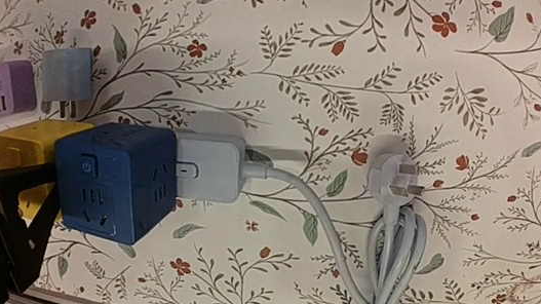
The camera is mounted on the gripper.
Query: Would you mind estimating how wide the white adapter at (209, 159) is in millimeters? Answer in JSON.
Result: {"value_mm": 45}
Query: camera to the white adapter at (209, 159) distance pls
Give it in millimeters. Answer in JSON.
Result: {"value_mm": 227}
Query: What's the distance from my viewpoint to the plug at (66, 67) in millimeters? Answer in JSON.
Result: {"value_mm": 224}
